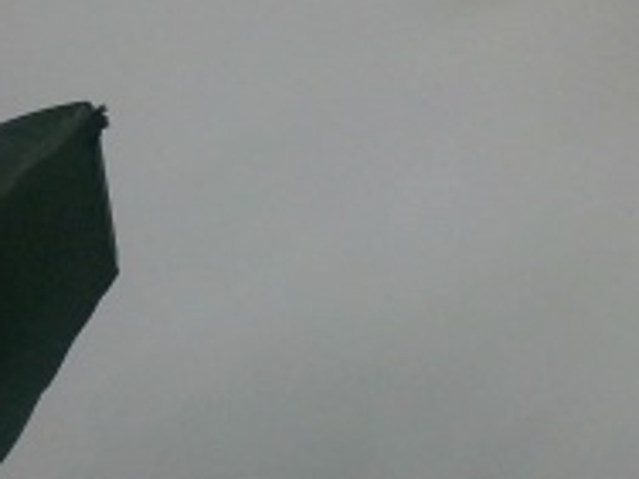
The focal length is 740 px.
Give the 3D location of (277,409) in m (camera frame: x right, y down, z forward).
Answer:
(-0.012, 0.050, 0.224)

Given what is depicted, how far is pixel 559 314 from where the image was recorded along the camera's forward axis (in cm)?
24.0

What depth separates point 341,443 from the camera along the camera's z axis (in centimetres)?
21.6

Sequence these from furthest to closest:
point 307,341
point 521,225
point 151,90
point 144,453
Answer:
point 151,90
point 521,225
point 307,341
point 144,453

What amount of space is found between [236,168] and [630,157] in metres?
0.15

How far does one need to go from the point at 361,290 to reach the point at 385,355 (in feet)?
0.08

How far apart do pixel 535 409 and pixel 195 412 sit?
0.10 m

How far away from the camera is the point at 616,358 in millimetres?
228

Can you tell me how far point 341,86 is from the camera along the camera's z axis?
1.030ft

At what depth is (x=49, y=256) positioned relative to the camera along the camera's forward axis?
0.275ft

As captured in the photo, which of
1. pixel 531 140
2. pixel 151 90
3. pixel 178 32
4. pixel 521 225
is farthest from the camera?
pixel 178 32

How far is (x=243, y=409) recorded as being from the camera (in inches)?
8.83

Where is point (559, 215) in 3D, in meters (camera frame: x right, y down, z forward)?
(0.088, -0.009, 0.265)

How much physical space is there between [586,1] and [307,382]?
0.24 m

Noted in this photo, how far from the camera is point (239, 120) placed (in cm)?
30.3

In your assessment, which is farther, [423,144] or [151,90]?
[151,90]

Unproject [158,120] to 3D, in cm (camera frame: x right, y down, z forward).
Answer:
(-6.5, -4.9, 30.4)

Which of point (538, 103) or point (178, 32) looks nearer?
point (538, 103)

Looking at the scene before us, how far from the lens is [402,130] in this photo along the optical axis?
296mm

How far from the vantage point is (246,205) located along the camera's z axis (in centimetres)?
27.4

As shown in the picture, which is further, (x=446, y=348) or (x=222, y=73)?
(x=222, y=73)

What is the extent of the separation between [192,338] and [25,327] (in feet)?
0.53
